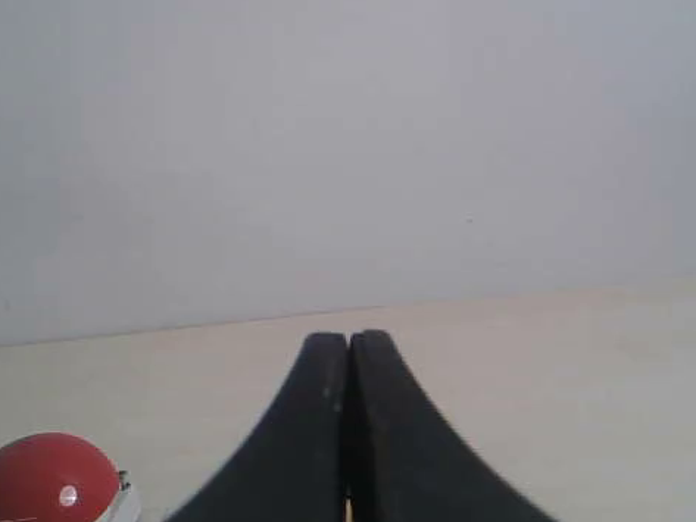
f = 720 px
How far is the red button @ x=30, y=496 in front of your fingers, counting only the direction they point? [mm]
223 mm
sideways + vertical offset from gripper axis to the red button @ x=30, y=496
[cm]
17.2 cm to the left, 23.3 cm down
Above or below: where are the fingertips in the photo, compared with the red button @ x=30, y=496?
above
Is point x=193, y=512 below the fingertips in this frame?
yes
